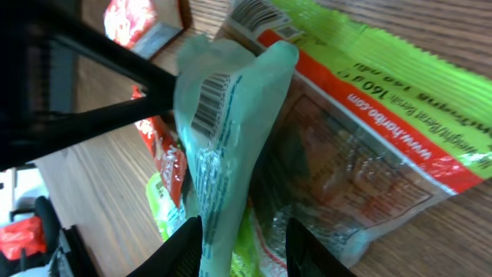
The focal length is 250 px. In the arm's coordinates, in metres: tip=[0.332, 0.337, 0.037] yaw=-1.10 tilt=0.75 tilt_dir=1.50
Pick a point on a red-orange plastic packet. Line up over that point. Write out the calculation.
Red-orange plastic packet: at (159, 138)
Where the gripper would land: (243, 229)
Gap right in the picture ≈ -0.081 m
Gap up in the picture ≈ 0.030 m
Picture right, in the arm's axes = (cos(yaw), sin(yaw)) = (cos(-1.10), sin(-1.10)) = (0.454, -0.891)
Picture up, in the arm's axes = (-sin(yaw), cos(yaw)) = (0.891, 0.454)
Move = gap right * picture right + gap up * picture up = -0.081 * (0.454, -0.891) + 0.030 * (0.891, 0.454) = (-0.010, 0.086) m
Target = tip + move = (0.332, 0.337) + (-0.010, 0.086) = (0.322, 0.423) m
Distance to move = sqrt((-0.010)^2 + 0.086^2) = 0.087 m
Already lined up (within 0.02 m)? 0.087 >= 0.02, so no
